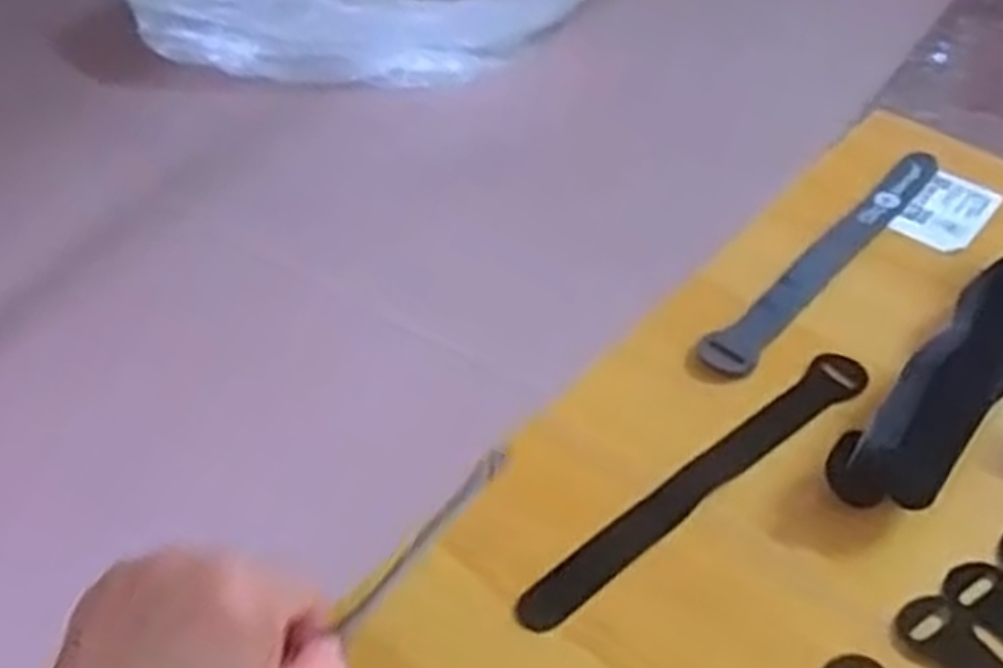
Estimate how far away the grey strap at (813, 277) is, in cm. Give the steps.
Edges: (706, 372), (937, 164)
True size ≈ 15.4 cm
Apparent size = √((937 − 706)² + (372 − 164)²) = 311 px
Focal length ≈ 1160 px
Depth = focal length × true size / apparent size = 1160 × 15.4 / 311 = 57.4 cm
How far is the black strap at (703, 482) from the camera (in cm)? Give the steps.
Edges: (518, 623), (856, 360)
True size ≈ 18.1 cm
Apparent size = √((856 − 518)² + (623 − 360)²) = 428 px
Depth = focal length × true size / apparent size = 1160 × 18.1 / 428 = 49.1 cm
